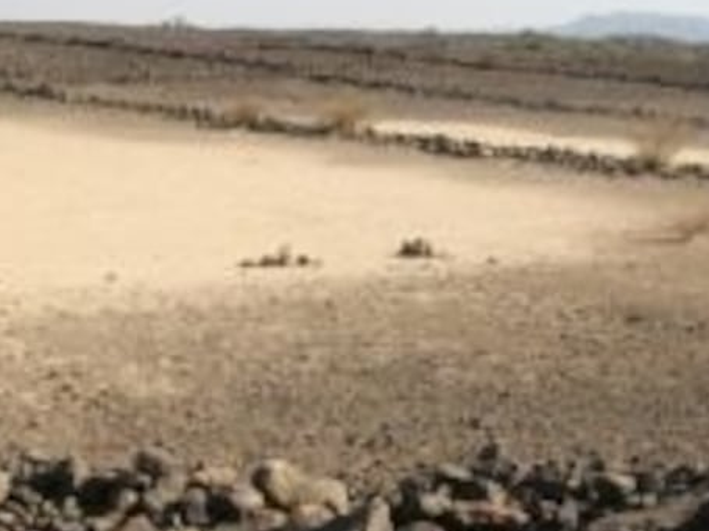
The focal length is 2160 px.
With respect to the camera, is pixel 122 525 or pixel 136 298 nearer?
pixel 122 525

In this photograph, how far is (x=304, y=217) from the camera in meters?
23.3

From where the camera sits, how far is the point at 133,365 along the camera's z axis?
14.1 m

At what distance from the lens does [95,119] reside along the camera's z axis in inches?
1516

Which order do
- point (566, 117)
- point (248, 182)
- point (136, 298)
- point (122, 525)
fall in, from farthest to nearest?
point (566, 117), point (248, 182), point (136, 298), point (122, 525)

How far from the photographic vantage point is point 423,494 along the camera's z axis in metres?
8.97

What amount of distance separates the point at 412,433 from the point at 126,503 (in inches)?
112

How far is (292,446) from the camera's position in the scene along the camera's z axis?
1169 cm

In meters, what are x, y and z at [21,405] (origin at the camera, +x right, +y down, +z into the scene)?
(-1.94, 0.82, 12.67)

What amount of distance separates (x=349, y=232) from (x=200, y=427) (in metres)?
9.69

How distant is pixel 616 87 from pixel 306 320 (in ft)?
144

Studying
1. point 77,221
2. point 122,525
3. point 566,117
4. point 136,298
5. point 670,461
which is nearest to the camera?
point 122,525

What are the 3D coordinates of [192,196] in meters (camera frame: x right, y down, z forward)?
(-1.88, -0.80, 25.20)

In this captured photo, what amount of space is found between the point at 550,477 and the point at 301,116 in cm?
3280

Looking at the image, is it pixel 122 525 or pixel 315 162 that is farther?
pixel 315 162

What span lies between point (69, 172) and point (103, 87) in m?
21.7

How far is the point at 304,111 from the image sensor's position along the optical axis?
44067mm

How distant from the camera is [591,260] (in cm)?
1982

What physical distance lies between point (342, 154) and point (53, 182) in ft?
19.4

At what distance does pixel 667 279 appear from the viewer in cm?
1858

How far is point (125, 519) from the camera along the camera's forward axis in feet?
30.3

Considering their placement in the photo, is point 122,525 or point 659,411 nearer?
point 122,525

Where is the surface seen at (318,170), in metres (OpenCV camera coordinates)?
(-0.48, -1.27, 28.96)
